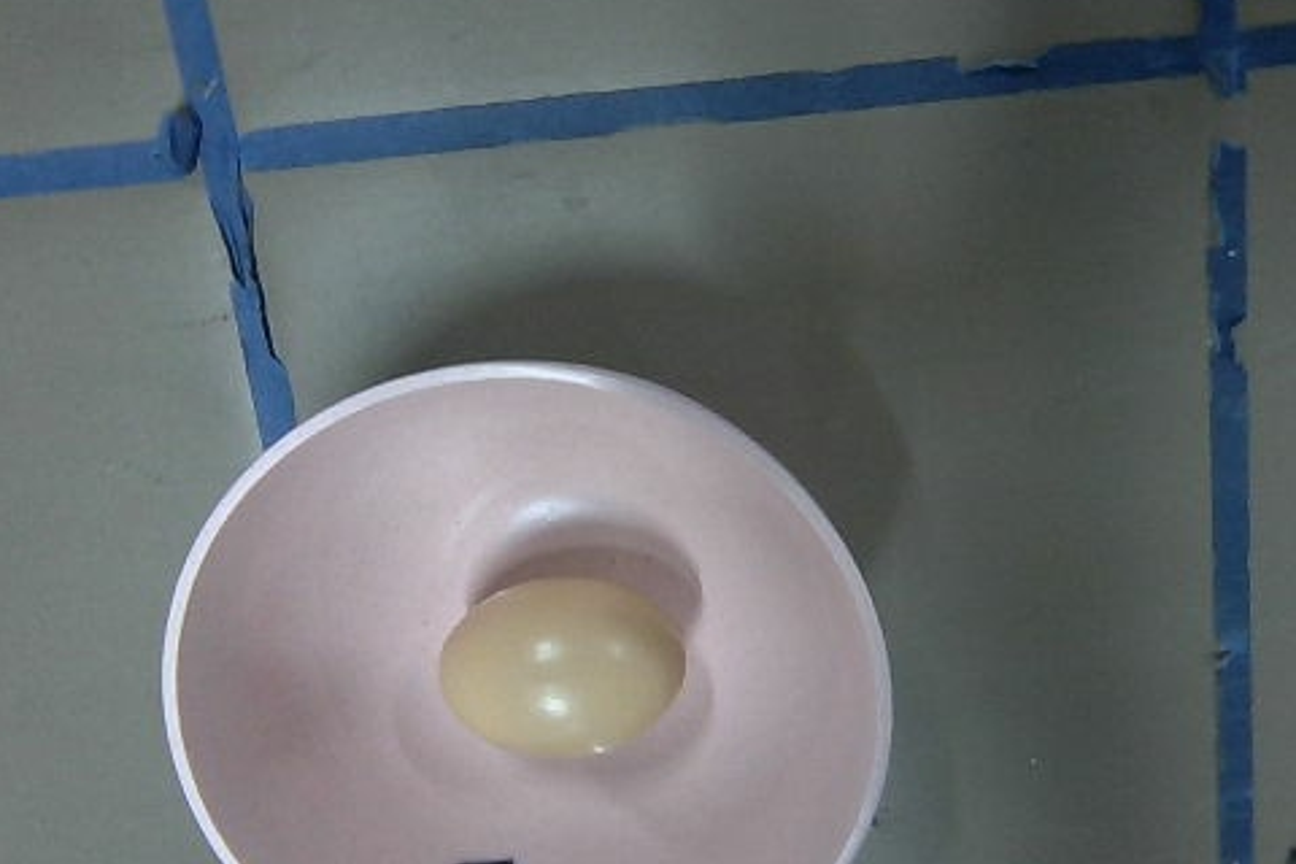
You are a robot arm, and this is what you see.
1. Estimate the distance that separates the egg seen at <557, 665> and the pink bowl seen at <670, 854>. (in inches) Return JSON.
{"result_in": 2.3}
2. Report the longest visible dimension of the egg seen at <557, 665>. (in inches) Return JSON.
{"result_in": 2.3}
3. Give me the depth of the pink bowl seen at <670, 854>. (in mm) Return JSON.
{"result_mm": 307}
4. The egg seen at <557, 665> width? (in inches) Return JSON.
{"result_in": 1.6}
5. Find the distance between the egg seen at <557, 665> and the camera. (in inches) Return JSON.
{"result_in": 11.5}
